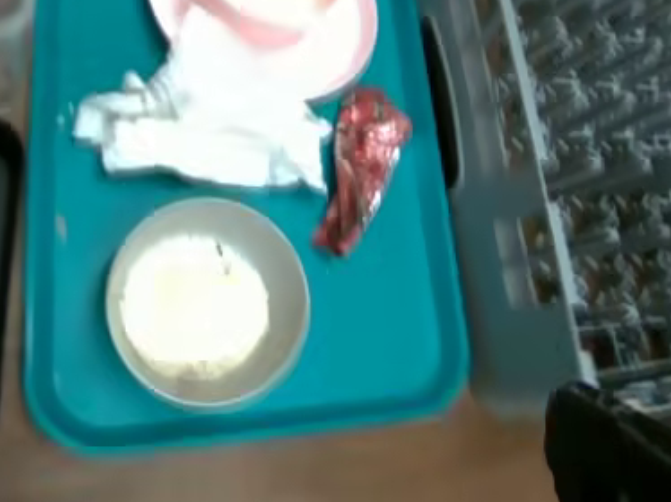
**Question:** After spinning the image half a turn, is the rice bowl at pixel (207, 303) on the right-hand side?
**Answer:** Yes

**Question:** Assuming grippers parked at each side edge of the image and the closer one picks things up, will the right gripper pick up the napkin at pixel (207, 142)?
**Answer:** No

